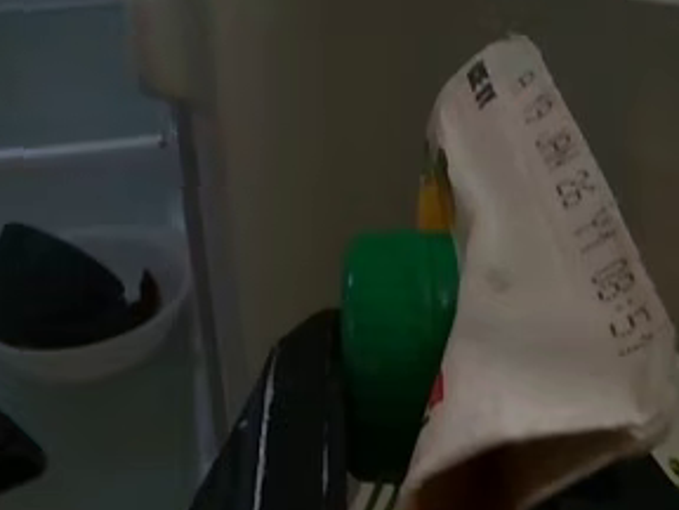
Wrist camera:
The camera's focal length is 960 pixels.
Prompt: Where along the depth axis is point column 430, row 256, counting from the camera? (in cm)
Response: About 9.2 cm.

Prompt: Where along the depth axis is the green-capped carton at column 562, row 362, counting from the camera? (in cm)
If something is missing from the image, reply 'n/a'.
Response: About 7.1 cm.

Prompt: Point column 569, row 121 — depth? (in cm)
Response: About 8.6 cm.

